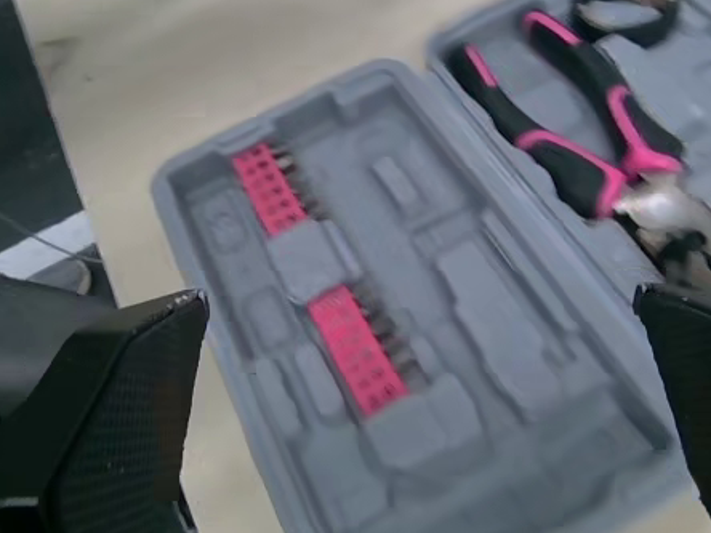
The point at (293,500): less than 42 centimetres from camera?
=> Yes
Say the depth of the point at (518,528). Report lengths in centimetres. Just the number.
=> 18.9
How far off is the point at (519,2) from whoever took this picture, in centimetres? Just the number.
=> 27.8
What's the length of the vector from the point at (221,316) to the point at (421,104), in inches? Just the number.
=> 4.6
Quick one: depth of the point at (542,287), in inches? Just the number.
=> 8.6
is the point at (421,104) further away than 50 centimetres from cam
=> No
